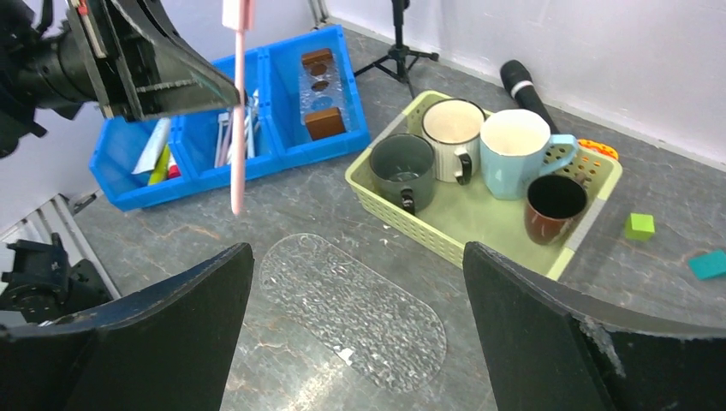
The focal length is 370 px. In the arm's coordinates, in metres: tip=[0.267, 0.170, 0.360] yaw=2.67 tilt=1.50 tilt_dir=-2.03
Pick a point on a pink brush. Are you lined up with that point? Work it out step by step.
Pink brush: pixel (241, 20)
Spot straight below the gripper: (413, 388)
Offset right in the image ≈ -0.083 m
Offset up in the image ≈ 0.187 m
Image right, in the arm's axes = (cos(yaw), sin(yaw)) = (cos(2.67), sin(2.67)) = (-0.891, 0.454)
Image up, in the arm's axes = (-sin(yaw), cos(yaw)) = (-0.454, -0.891)
Move = offset right × image right + offset up × image up = -0.083 × (-0.891, 0.454) + 0.187 × (-0.454, -0.891) = (-0.011, -0.204) m
Goal = tip + move = (0.267, 0.170) + (-0.011, -0.204) = (0.256, -0.034) m
Length of the move = √((-0.011)² + (-0.204)²) = 0.204 m
Lined up (within 0.02 m)? 0.204 ≥ 0.02, so no
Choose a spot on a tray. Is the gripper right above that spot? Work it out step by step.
Tray: pixel (479, 218)
Spot straight below the gripper: (413, 388)
Offset right in the image ≈ 0.113 m
Offset up in the image ≈ 0.218 m
Image right, in the arm's axes = (cos(yaw), sin(yaw)) = (cos(2.67), sin(2.67)) = (-0.891, 0.454)
Image up, in the arm's axes = (-sin(yaw), cos(yaw)) = (-0.454, -0.891)
Move = offset right × image right + offset up × image up = 0.113 × (-0.891, 0.454) + 0.218 × (-0.454, -0.891) = (-0.200, -0.143) m
Goal = tip + move = (0.267, 0.170) + (-0.200, -0.143) = (0.067, 0.027) m
Length of the move = √((-0.200)² + (-0.143)²) = 0.246 m
Lined up (within 0.02 m)? 0.246 ≥ 0.02, so no
